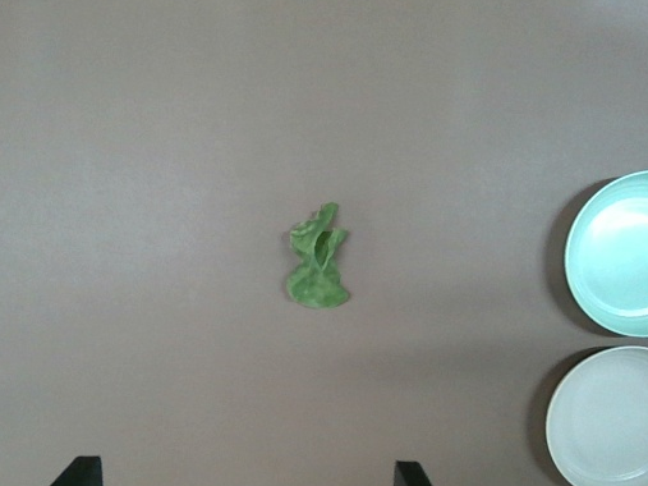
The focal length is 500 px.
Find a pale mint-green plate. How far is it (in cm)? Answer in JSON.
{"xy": [626, 235], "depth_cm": 59.8}
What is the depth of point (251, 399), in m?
0.633
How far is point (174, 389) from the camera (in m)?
0.633
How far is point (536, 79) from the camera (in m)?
0.590
